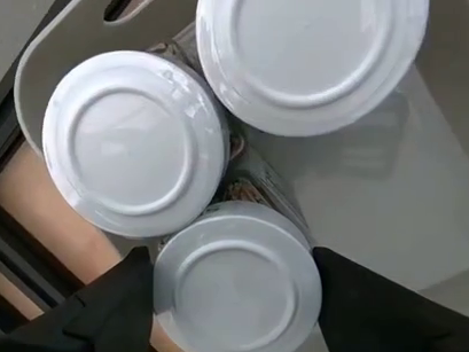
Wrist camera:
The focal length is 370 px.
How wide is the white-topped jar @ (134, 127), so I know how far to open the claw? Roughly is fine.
It measures about 0.05 m.

